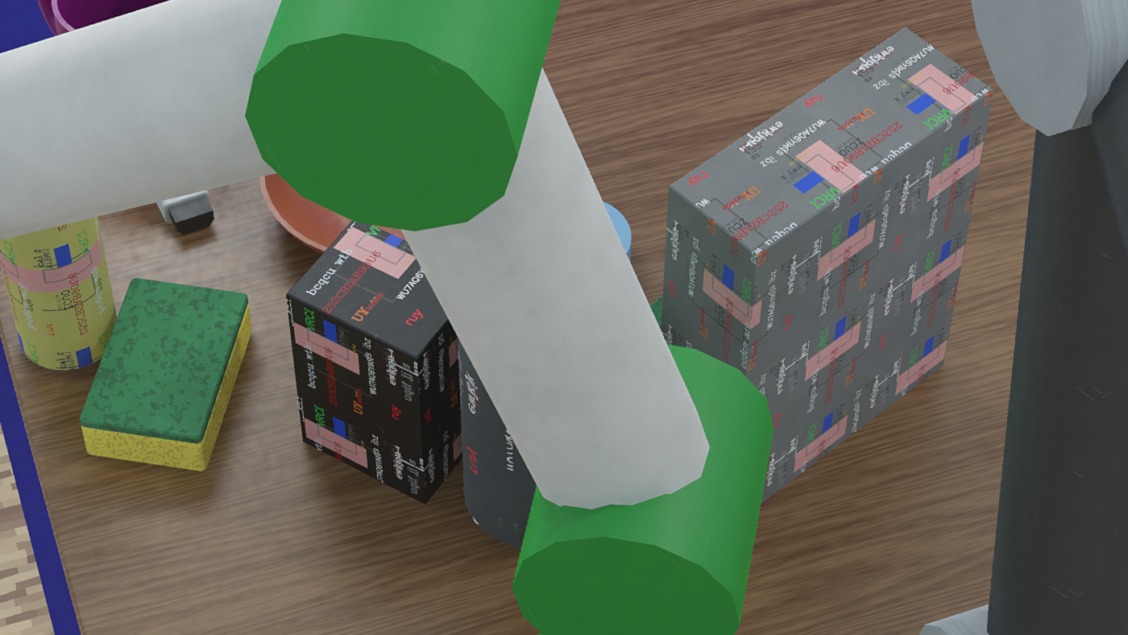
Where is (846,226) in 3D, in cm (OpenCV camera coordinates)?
(13.2, -4.3, 124.2)

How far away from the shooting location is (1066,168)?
88.0 cm

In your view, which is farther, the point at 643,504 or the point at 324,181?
the point at 643,504

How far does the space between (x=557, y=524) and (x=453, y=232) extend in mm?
168

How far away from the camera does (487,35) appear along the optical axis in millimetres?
890

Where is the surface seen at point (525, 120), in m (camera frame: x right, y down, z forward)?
(-0.013, -0.067, 0.909)

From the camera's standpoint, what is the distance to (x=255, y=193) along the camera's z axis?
1.503 meters

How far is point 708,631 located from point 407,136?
295 millimetres

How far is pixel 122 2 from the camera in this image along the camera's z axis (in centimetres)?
152.4

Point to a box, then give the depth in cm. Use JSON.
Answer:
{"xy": [376, 363], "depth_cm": 129.6}

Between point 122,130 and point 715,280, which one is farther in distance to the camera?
point 715,280

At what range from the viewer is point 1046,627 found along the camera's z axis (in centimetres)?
102.4

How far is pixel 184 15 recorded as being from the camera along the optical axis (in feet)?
3.186

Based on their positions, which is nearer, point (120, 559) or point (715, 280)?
point (715, 280)

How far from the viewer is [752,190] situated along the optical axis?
4.009ft

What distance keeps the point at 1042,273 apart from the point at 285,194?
25.61 inches

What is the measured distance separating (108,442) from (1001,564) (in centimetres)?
53.1

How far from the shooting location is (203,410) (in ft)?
4.480
